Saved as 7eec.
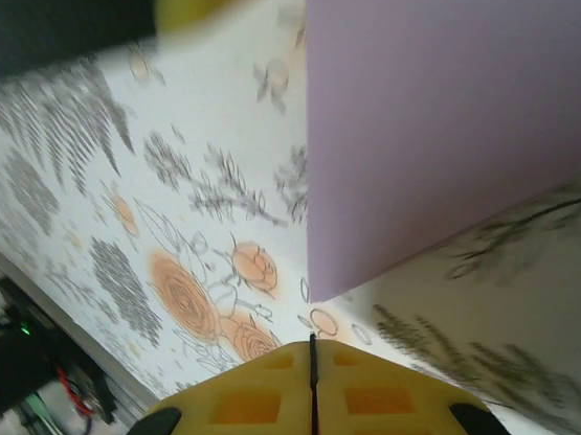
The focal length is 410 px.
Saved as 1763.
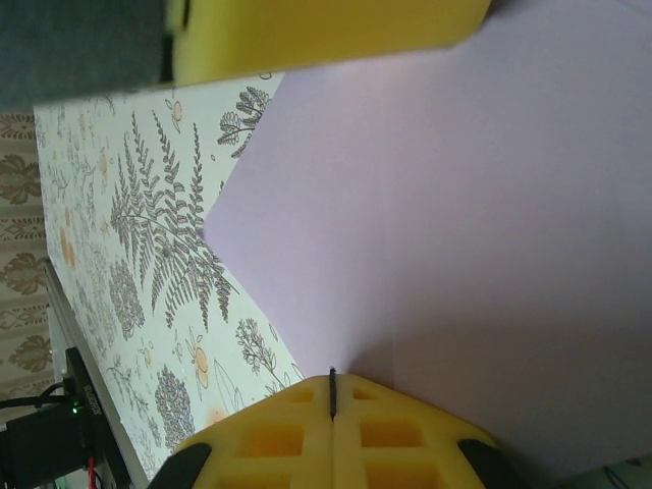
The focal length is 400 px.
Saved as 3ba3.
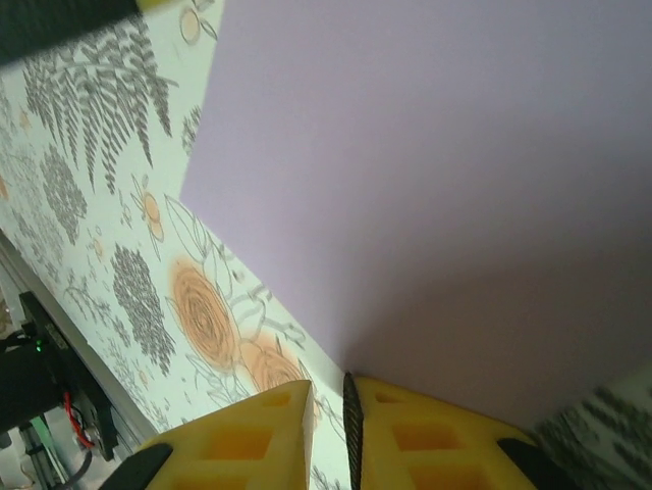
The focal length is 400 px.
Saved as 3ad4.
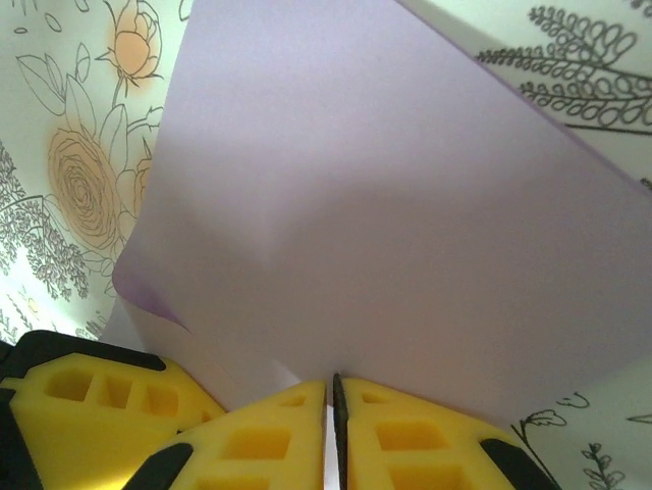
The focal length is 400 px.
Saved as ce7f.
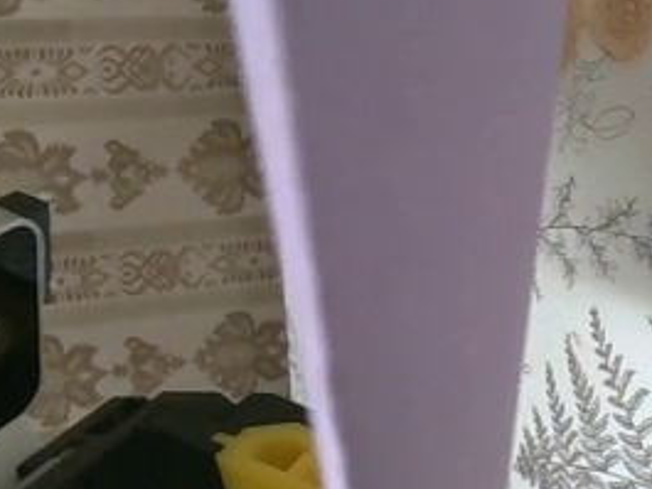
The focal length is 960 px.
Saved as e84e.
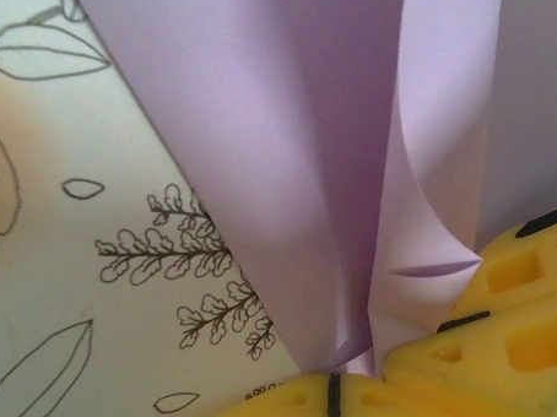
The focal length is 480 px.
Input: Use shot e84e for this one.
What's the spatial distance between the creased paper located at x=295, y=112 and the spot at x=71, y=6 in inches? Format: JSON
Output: {"answer_in": 1.3}
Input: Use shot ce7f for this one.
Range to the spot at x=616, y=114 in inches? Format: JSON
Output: {"answer_in": 10.4}
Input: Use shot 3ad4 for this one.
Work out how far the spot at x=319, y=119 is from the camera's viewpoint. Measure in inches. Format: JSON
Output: {"answer_in": 2.9}
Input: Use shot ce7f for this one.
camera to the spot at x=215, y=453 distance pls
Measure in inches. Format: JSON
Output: {"answer_in": 7.8}
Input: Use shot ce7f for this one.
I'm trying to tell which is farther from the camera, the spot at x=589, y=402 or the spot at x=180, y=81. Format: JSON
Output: {"answer": "spot at x=180, y=81"}
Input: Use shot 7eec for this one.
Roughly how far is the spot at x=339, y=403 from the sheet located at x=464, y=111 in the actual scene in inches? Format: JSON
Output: {"answer_in": 2.0}
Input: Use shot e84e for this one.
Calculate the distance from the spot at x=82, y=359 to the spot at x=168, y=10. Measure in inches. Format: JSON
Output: {"answer_in": 1.9}
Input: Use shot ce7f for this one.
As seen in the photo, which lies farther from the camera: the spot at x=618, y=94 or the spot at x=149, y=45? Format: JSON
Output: {"answer": "spot at x=149, y=45"}
